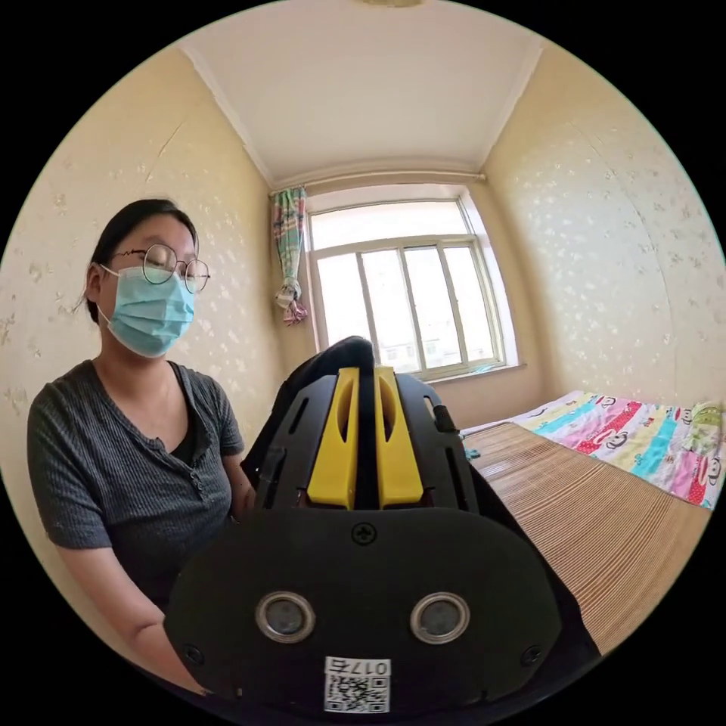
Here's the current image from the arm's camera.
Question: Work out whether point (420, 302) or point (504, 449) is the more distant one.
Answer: point (420, 302)

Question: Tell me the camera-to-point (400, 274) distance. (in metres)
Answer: 2.03

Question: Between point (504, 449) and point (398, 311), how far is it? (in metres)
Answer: 1.54

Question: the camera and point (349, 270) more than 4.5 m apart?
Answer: No

